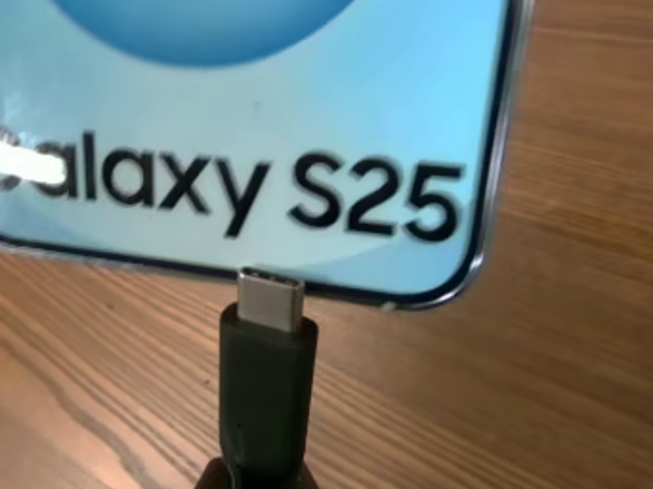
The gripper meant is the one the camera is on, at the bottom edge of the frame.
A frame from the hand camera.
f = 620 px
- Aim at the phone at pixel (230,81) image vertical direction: Up.
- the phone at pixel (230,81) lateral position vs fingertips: Left 0.3 cm.
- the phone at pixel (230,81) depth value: 7.0 cm.
